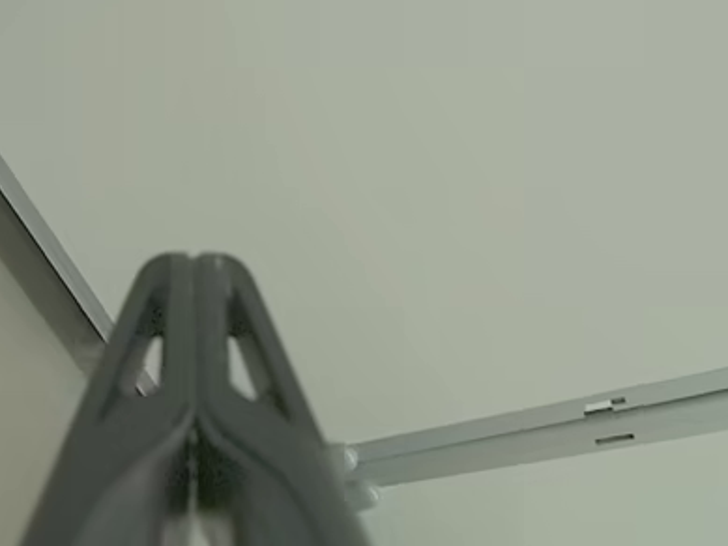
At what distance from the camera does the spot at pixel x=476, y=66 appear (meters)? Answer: Depth: 0.758 m.
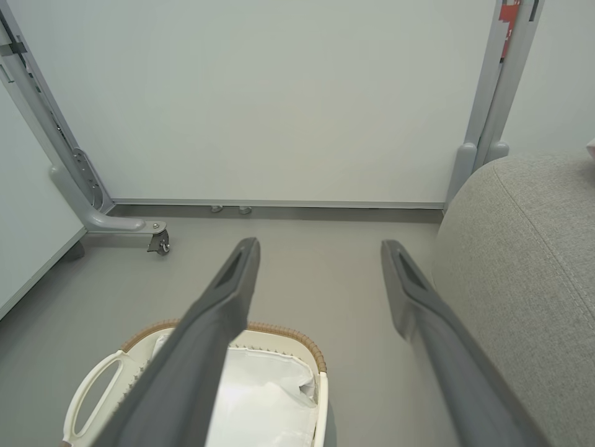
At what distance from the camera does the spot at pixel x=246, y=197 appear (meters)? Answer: Depth: 0.871 m.
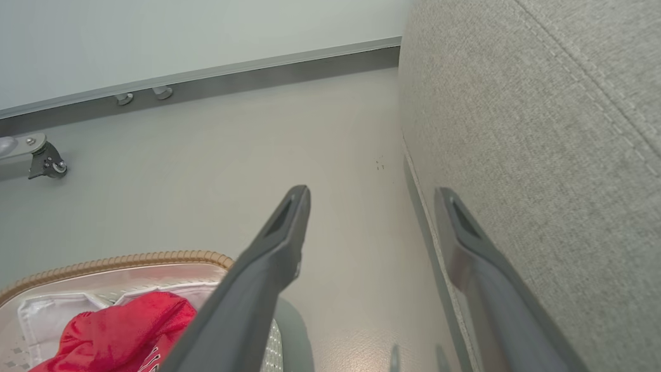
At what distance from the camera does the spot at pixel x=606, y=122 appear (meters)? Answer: Depth: 0.117 m.
